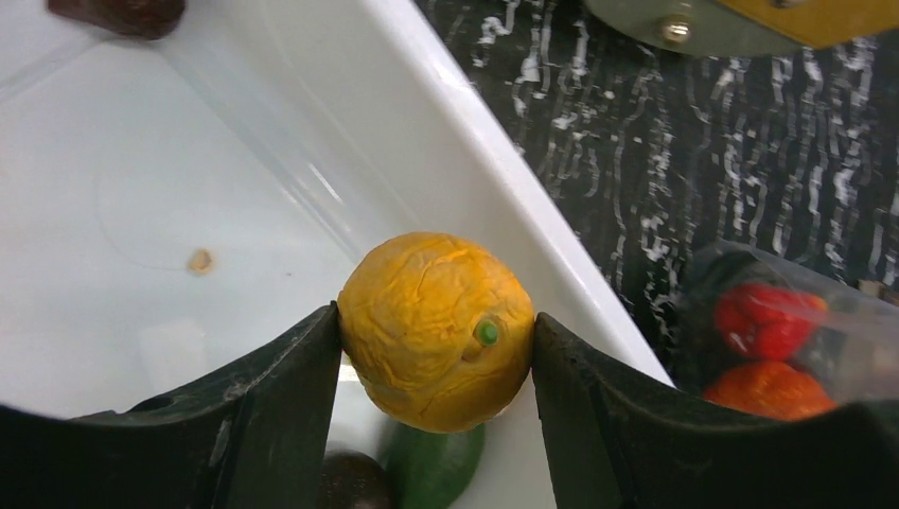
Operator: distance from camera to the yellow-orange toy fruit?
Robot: 12 cm
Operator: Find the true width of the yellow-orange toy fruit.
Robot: 5 cm
